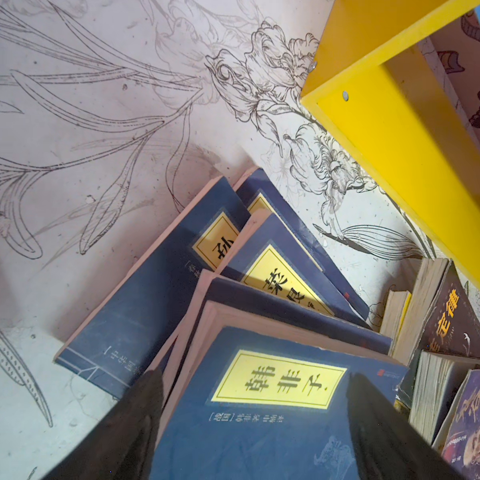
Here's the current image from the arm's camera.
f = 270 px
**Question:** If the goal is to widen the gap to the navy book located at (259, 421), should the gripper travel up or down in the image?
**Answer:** Up.

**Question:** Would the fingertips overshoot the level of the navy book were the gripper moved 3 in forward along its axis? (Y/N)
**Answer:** Y.

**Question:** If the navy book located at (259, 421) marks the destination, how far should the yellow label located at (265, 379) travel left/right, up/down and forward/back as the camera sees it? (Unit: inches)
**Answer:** 0.1 in to the left / 1.0 in down / 0.3 in forward.

